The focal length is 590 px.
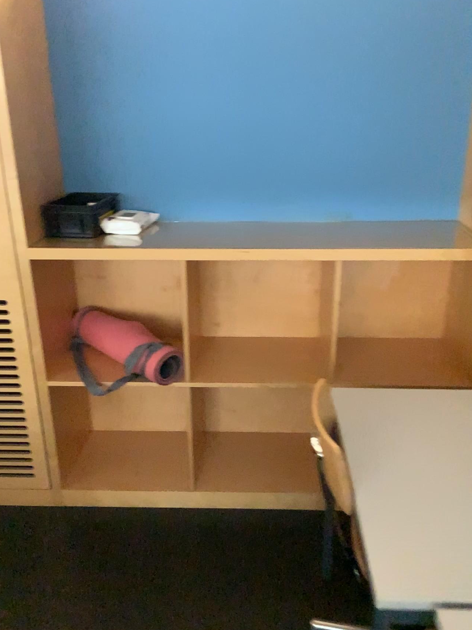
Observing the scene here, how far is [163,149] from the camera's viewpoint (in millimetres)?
2322

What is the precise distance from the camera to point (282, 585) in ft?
6.56

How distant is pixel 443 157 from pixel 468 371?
0.83 metres

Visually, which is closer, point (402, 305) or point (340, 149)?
point (340, 149)

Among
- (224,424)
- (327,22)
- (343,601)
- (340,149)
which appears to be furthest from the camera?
(224,424)

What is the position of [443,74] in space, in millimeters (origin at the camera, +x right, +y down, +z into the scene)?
(766, -886, 2176)

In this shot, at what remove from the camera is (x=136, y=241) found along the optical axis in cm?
213

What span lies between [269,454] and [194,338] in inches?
25.1

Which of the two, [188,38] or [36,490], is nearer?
[188,38]

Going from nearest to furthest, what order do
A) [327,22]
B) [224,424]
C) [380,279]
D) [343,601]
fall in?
1. [343,601]
2. [327,22]
3. [380,279]
4. [224,424]

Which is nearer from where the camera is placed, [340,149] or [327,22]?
[327,22]

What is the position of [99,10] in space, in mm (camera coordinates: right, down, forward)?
(-491, -1098, 2147)

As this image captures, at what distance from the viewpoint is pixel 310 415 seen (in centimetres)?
268

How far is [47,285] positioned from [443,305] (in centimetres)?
163

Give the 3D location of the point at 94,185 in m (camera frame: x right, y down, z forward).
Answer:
(-0.57, -0.52, 2.39)

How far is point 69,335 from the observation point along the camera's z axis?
7.84ft

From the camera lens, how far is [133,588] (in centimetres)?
199

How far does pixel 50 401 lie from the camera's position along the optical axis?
7.70ft

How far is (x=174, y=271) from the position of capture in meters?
2.41

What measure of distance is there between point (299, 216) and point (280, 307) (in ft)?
1.31

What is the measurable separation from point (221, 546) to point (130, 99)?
171 cm

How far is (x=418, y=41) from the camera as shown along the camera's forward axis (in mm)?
2143

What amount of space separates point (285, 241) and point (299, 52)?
2.28 feet
